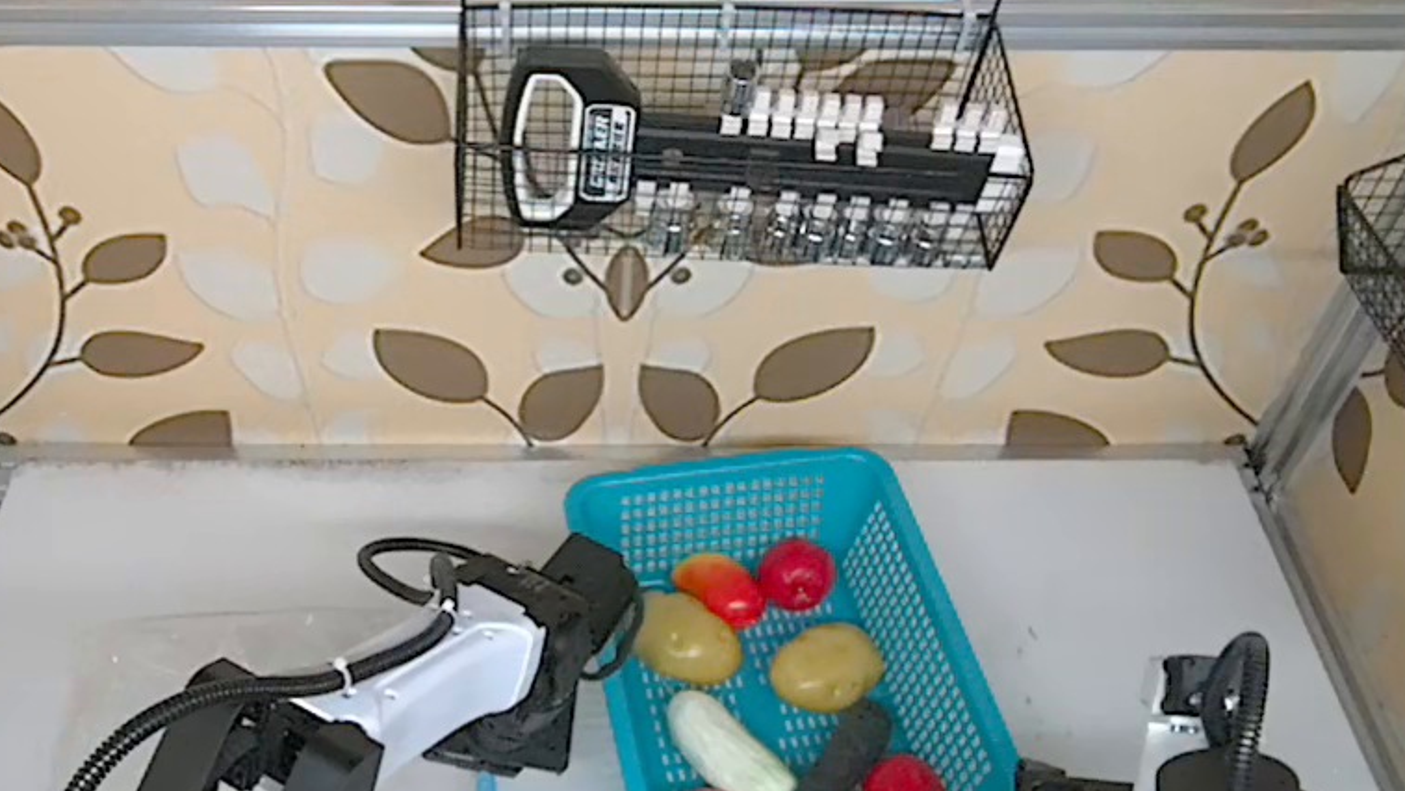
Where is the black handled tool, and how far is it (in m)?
(580, 140), 0.847 m
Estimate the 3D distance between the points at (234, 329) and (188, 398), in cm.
9.1
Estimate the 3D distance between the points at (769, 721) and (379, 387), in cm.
45.3
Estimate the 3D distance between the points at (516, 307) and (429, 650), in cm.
53.8
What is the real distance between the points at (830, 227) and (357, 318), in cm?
43.1
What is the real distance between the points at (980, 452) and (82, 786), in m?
0.955
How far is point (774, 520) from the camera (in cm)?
111.4
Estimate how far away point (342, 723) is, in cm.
60.0
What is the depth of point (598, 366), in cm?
118.9
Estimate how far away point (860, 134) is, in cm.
83.6
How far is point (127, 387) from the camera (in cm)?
120.4
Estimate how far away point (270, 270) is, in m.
1.112
